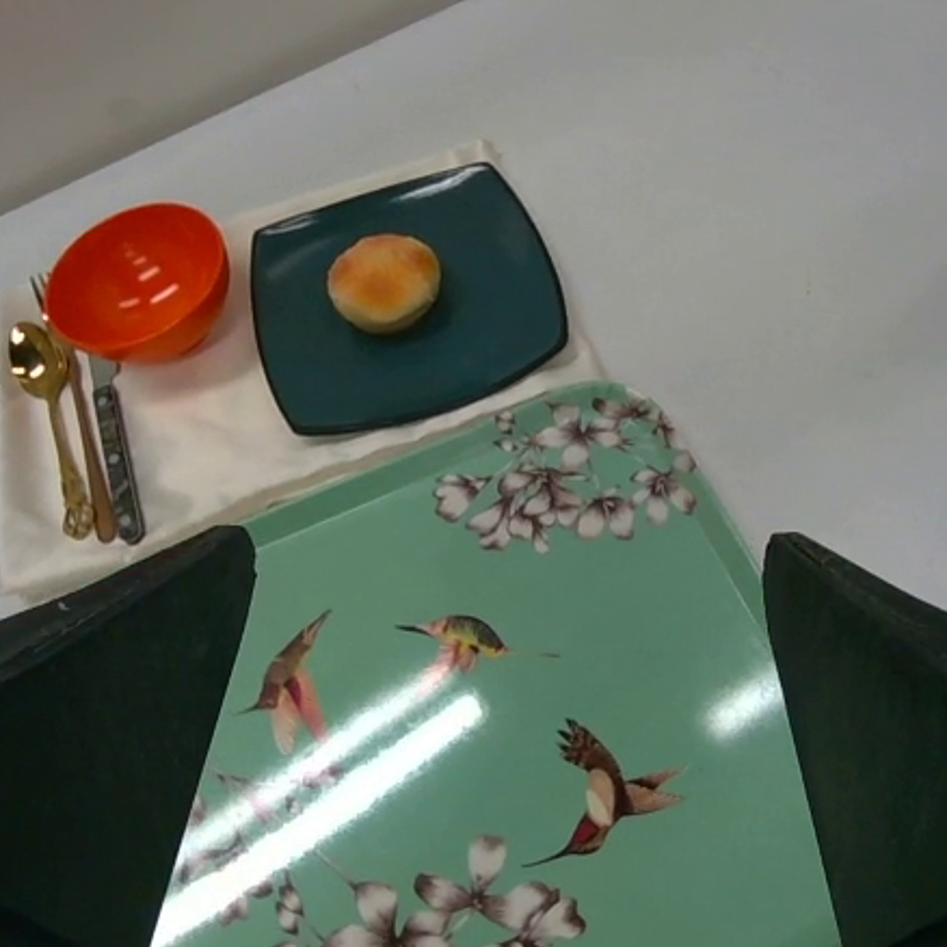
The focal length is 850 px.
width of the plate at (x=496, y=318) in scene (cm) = 18.7
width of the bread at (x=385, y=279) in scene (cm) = 6.4
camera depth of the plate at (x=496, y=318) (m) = 0.507
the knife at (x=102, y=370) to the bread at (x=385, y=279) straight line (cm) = 20.0
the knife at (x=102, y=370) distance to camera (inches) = 21.1
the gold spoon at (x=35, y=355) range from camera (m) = 0.535
